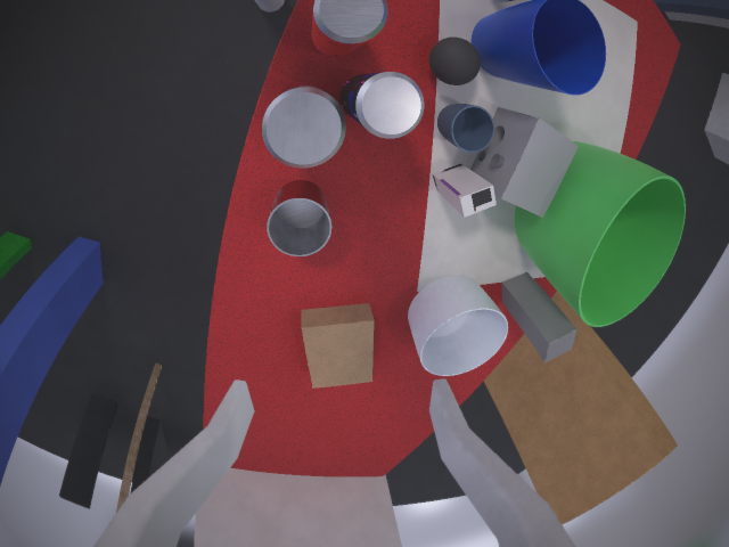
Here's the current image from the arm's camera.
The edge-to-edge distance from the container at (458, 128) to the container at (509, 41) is 5 cm.
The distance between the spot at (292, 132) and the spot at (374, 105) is 7 cm.
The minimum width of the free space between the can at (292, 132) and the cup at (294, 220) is 4 cm.
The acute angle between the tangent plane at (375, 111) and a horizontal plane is 0°.
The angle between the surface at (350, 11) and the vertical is 90°.
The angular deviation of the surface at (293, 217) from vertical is 90°.
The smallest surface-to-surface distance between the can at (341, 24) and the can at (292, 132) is 4 cm.
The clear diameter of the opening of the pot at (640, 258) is 23 cm.
